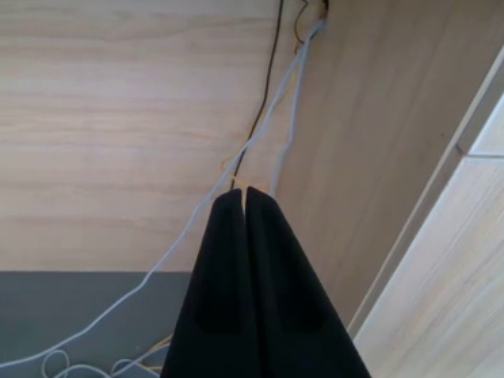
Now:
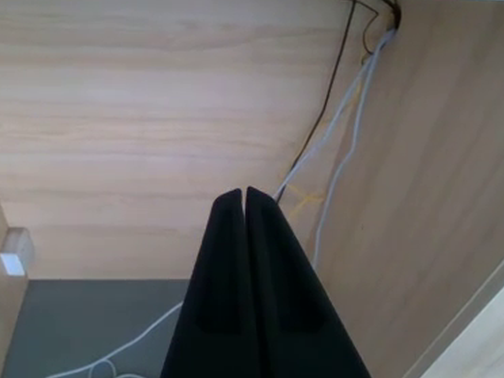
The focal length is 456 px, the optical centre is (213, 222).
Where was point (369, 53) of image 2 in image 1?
[300, 43]
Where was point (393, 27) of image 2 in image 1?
[323, 16]
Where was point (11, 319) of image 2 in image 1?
out of view
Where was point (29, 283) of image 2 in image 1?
out of view
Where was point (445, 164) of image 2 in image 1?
[355, 151]
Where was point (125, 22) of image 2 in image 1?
[57, 12]
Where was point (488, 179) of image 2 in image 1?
[385, 164]
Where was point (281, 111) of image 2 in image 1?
[223, 102]
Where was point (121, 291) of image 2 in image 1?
[81, 284]
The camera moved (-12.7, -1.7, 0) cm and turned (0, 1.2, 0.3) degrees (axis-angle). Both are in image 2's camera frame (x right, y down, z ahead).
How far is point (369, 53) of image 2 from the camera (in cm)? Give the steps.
Same point in image 1: (300, 43)
Lens distortion: small
Corrected for the turn = (300, 43) rotated by (0, -1.2, -0.3) degrees = (289, 43)
Parallax in x = 289 - 369 = -80 px
Pixels from centre = 289 - 213 = 76 px
Depth = (focal length * move right - pixels from centre * move ahead) / parallax = (456 * (-12.7) - 76 * 0) / (-80) = (-5791.2 - 0) / (-80) = -5791.2 / (-80) = 72.4 cm
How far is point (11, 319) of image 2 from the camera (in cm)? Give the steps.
Same point in image 1: out of view, so can't triangulate
Depth: about 105.4 cm
